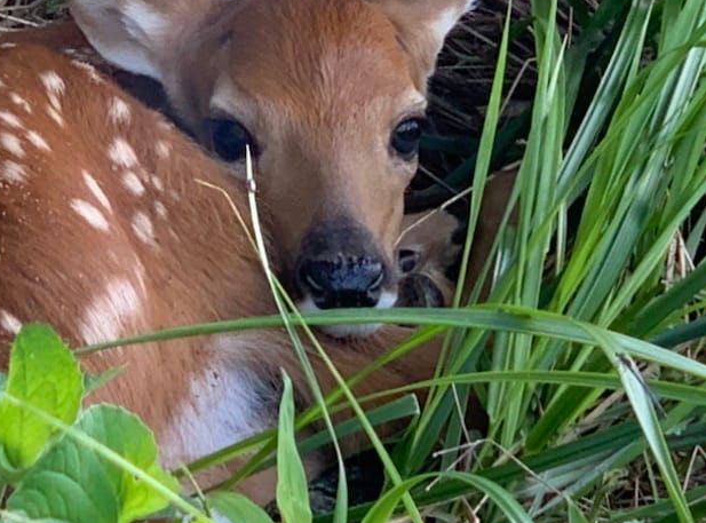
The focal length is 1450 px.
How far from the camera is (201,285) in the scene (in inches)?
104

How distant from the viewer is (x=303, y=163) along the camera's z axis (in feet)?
9.35

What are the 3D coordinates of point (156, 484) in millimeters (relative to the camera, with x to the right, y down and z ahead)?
(-175, 198, 1299)

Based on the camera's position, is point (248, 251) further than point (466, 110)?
No

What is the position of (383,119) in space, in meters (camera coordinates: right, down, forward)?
(0.06, -0.29, 2.95)

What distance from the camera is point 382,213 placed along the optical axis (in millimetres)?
2902

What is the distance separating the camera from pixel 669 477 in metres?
1.65

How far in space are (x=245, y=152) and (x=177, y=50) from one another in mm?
370

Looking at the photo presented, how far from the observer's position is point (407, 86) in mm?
3007

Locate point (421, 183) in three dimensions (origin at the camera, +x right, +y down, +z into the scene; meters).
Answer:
(0.16, -0.18, 3.43)

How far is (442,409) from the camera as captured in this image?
7.39ft

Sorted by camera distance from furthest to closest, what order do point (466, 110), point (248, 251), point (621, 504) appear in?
point (466, 110), point (248, 251), point (621, 504)

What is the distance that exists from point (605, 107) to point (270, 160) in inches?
26.7

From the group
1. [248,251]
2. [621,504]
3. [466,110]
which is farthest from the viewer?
[466,110]

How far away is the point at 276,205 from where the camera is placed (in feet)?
9.32

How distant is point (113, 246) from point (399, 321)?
0.75 meters

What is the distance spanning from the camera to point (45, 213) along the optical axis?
2286mm

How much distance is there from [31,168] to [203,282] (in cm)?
42

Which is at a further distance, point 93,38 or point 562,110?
point 93,38

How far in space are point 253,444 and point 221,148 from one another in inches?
45.9

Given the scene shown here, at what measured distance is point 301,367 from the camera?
262 centimetres

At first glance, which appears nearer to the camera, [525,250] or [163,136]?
[525,250]

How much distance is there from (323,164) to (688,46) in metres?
0.81
